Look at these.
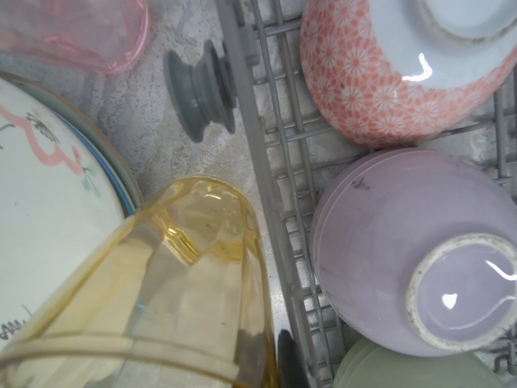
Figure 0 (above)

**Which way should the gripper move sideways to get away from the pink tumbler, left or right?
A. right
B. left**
A

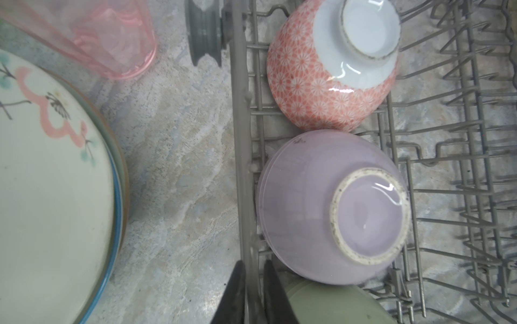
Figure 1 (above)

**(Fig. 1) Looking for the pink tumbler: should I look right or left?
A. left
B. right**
A

